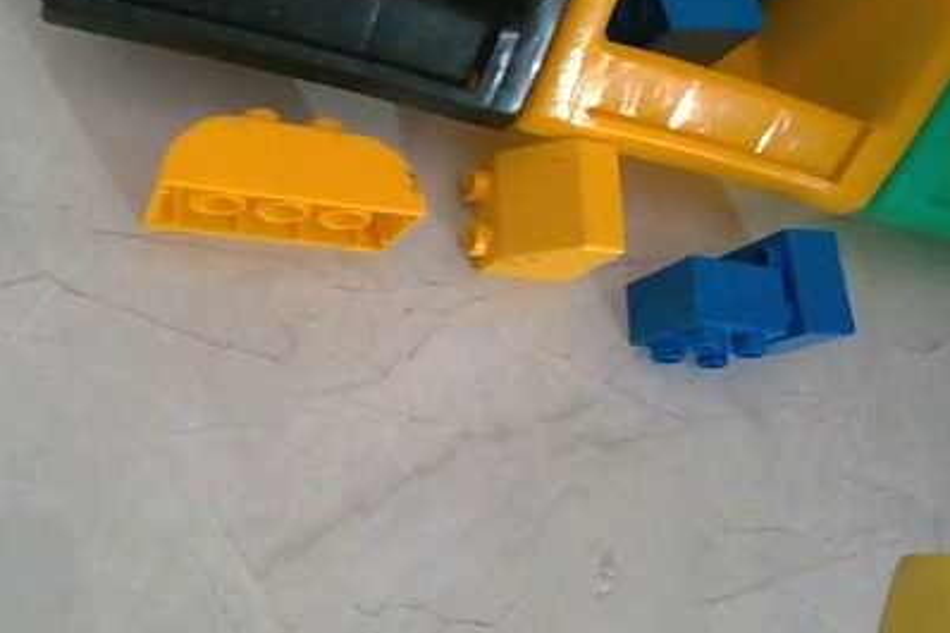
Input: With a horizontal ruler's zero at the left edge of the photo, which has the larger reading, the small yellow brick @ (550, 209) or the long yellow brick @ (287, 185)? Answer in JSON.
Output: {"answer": "the small yellow brick"}
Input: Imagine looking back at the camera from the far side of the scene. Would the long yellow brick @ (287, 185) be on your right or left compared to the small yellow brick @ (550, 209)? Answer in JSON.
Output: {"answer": "right"}
